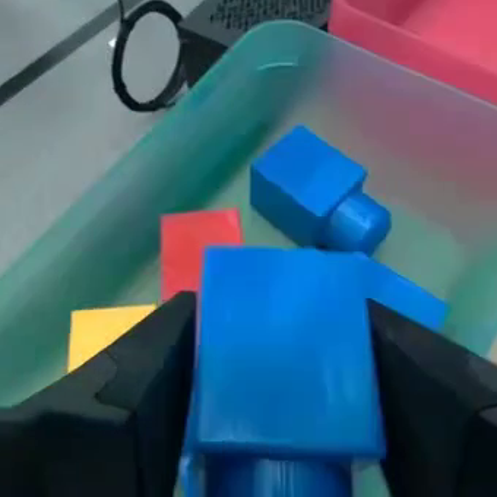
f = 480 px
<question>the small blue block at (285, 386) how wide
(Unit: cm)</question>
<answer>3.1 centimetres</answer>
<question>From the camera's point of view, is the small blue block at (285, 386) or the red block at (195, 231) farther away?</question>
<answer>the red block</answer>
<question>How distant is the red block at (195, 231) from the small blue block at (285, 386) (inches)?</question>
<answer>4.2 inches</answer>
